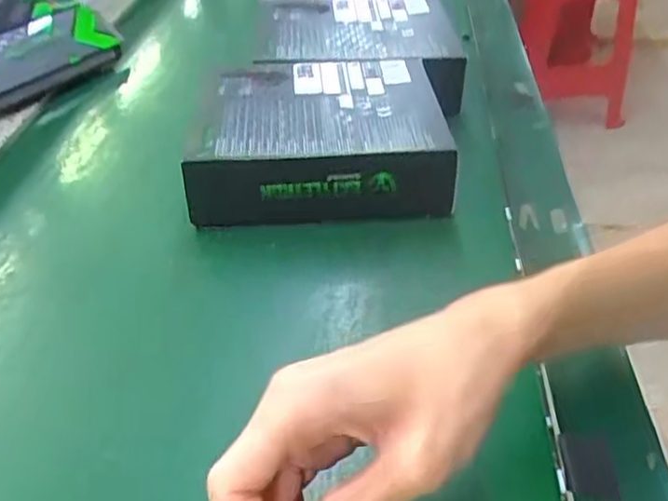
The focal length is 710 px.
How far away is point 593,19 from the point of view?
6.901 ft

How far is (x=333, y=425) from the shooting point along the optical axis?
25.3 cm

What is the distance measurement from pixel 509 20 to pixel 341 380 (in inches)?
31.32

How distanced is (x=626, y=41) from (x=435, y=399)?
7.488ft

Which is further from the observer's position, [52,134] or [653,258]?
[52,134]

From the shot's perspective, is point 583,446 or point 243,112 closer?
point 583,446

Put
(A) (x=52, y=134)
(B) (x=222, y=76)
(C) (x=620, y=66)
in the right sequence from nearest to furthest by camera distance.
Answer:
(B) (x=222, y=76) < (A) (x=52, y=134) < (C) (x=620, y=66)

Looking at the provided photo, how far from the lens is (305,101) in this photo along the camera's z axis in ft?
1.738

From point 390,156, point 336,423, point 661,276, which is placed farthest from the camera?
point 390,156

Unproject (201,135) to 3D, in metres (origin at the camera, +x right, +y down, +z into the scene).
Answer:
(-0.089, -0.078, 0.484)

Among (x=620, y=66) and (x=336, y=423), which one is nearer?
(x=336, y=423)

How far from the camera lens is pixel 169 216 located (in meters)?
0.483

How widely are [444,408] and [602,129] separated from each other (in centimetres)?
205.7

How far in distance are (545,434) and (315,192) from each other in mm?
214

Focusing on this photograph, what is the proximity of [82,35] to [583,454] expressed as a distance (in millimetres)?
572

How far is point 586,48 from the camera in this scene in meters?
2.136

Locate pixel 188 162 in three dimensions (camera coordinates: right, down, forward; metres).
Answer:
(-0.094, -0.057, 0.467)

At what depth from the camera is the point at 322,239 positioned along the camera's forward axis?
512 millimetres

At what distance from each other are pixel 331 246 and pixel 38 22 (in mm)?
355

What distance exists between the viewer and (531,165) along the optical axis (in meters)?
0.613

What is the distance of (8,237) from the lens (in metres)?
0.485

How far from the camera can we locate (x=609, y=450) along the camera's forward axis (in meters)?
0.352

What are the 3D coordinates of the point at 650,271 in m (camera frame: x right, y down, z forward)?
(0.148, 0.010, 0.332)
